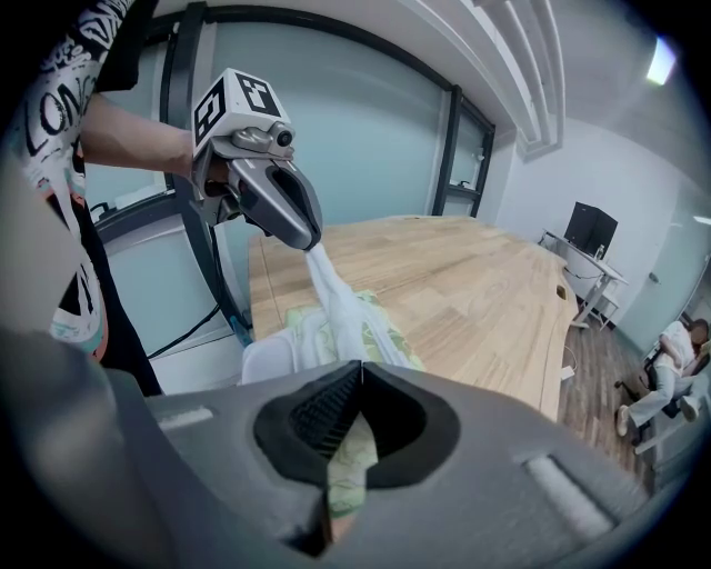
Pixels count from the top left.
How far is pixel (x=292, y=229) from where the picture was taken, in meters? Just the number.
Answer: 0.137
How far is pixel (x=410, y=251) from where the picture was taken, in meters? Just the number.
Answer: 0.440
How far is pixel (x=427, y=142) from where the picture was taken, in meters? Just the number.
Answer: 1.049
